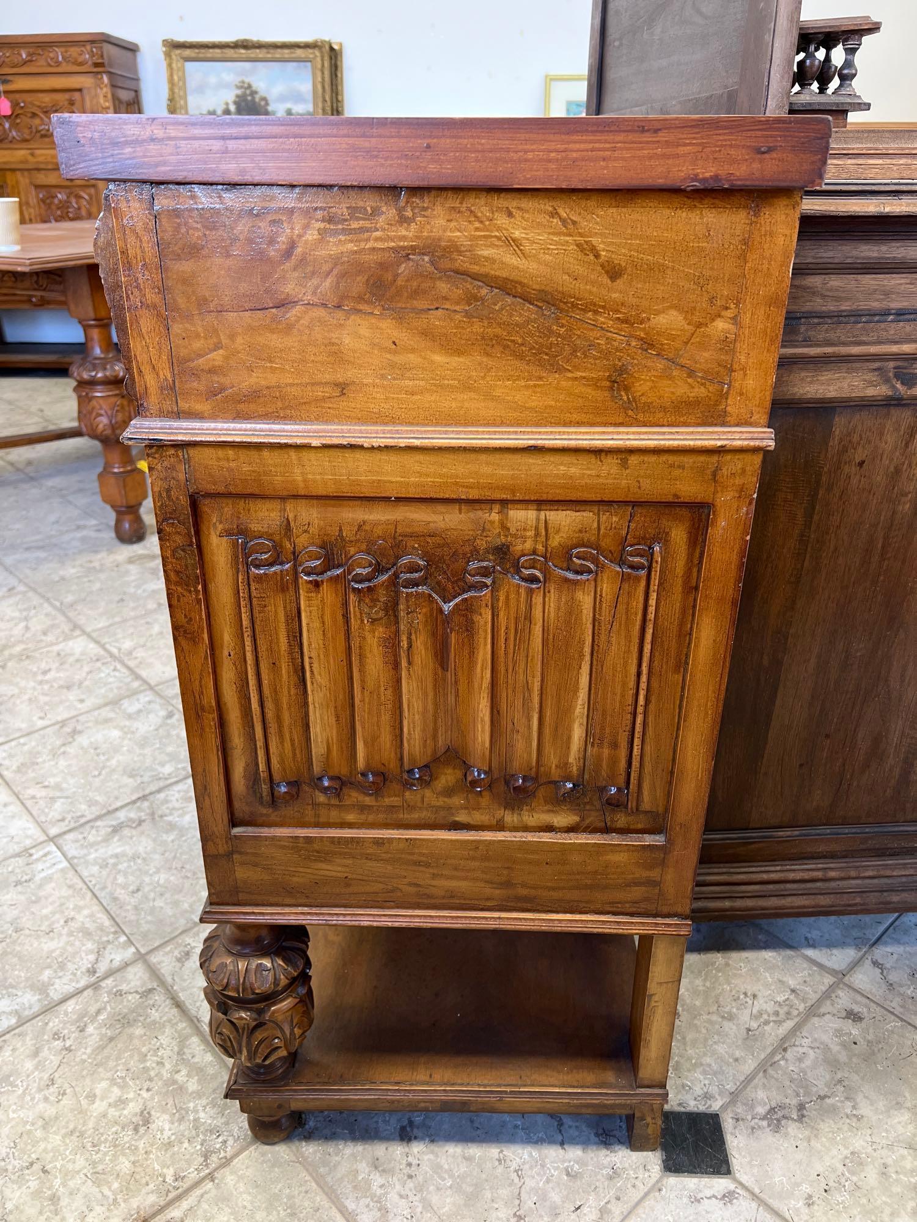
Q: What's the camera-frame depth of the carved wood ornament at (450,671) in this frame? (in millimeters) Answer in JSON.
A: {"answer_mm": 998}
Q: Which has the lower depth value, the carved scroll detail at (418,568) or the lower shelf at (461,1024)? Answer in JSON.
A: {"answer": "carved scroll detail"}
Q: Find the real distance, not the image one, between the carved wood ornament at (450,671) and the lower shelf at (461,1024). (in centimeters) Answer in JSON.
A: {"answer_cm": 47.2}
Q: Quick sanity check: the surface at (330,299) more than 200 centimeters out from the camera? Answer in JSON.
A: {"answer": false}
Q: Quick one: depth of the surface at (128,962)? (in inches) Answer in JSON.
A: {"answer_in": 58.6}
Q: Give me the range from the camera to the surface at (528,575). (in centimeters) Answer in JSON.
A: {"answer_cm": 95.8}
